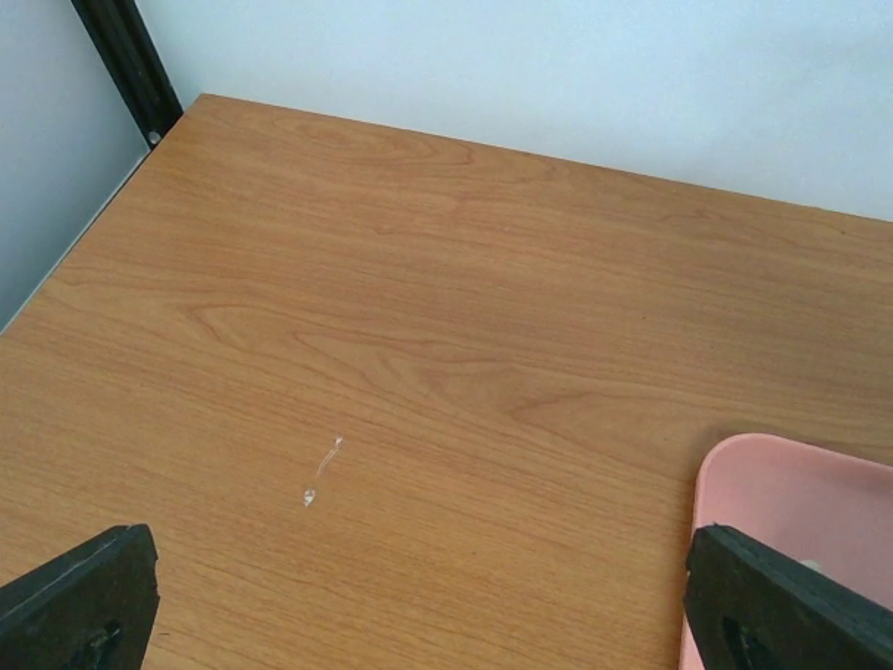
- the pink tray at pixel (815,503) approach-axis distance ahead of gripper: 152 millimetres
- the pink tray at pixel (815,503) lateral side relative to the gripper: right
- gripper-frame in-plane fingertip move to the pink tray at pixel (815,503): right 193 millimetres, down 111 millimetres
